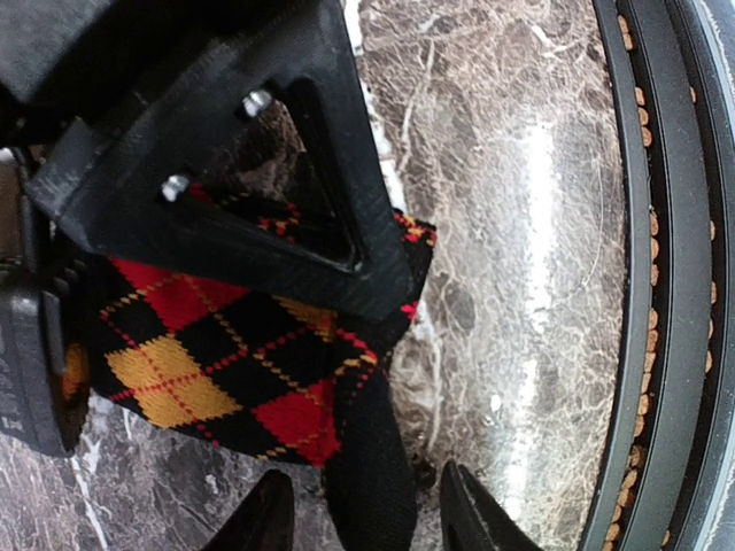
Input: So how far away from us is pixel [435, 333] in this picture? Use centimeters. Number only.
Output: 11.8
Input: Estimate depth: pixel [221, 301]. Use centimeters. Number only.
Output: 12.6
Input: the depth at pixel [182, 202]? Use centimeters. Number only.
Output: 6.7
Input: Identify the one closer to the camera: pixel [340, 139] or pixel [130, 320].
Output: pixel [340, 139]
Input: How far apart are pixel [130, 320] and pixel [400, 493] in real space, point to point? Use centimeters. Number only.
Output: 11.1
